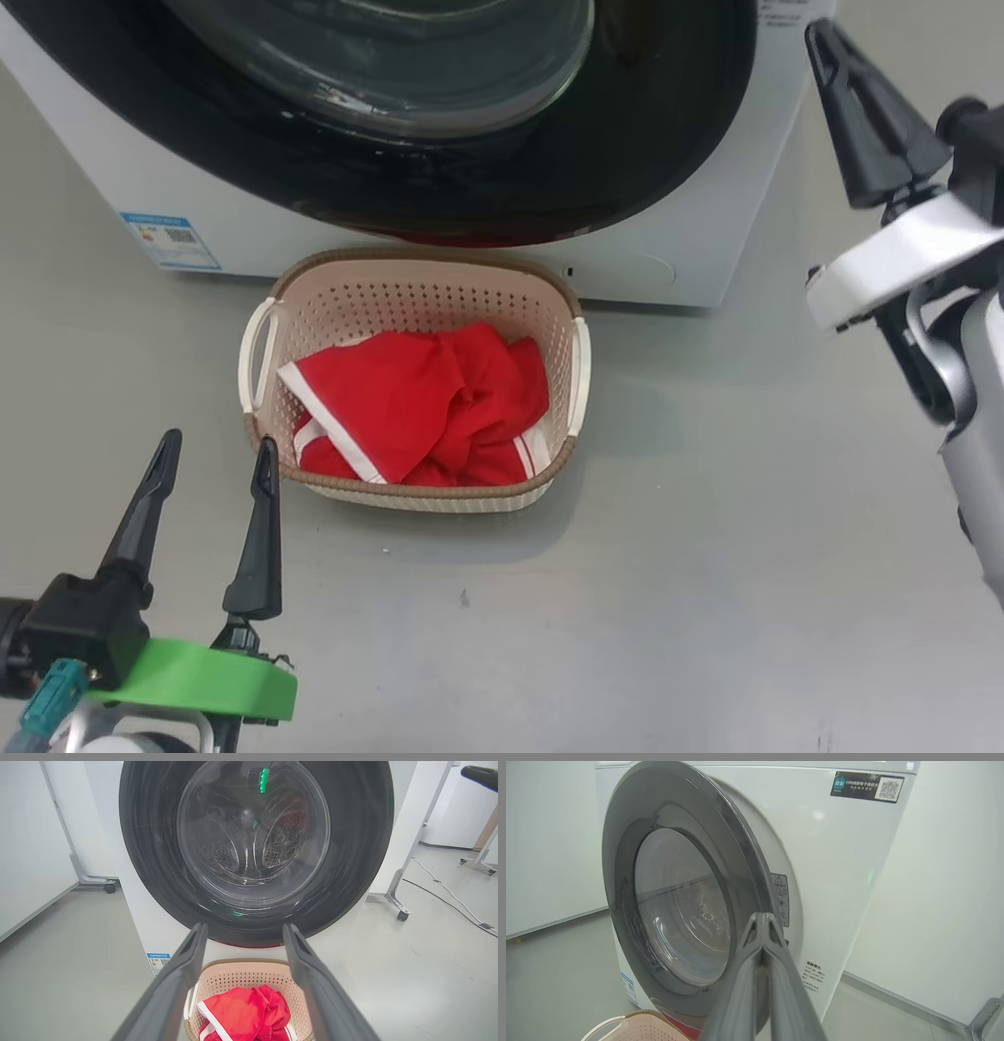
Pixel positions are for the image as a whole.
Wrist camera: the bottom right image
- How far away from the viewer does the black sticker seen at (x=867, y=786) sit?
a) 10.2 centimetres
b) 15.8 centimetres
- b
- Camera distance of the spot at (x=678, y=809)?
a) 18.7 centimetres
b) 36.7 centimetres
c) 9.6 centimetres
d) 72.1 centimetres
- a
- For this image, is the camera closer to the spot at (x=746, y=880) or not, when compared with the spot at (x=894, y=975)?
a) No
b) Yes
- b
- How far is the spot at (x=947, y=1019) from me, looking through this camera?
a) 37.2 centimetres
b) 73.4 centimetres
c) 144.6 centimetres
d) 285.0 centimetres
- b
- Guess how far the spot at (x=859, y=840) is from the lens.
a) 29.5 centimetres
b) 6.1 centimetres
c) 10.3 centimetres
d) 17.5 centimetres
- d
